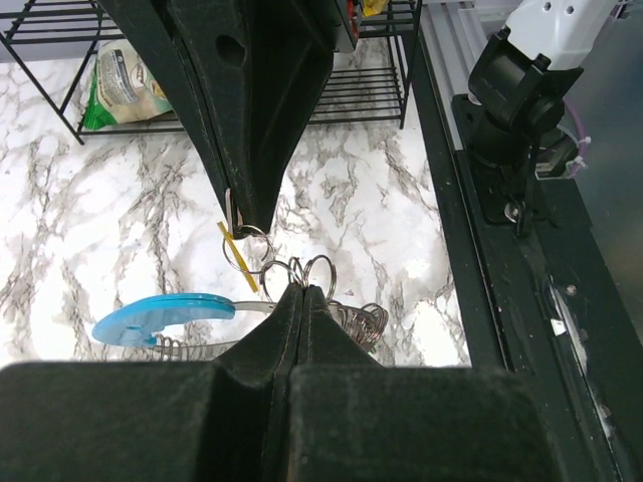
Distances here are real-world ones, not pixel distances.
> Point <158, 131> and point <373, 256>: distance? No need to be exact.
It comes to 33 cm.
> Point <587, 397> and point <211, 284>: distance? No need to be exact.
It comes to 37 cm.
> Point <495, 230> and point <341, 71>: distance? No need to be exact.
It comes to 31 cm.
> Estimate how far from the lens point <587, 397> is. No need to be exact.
About 35 cm.
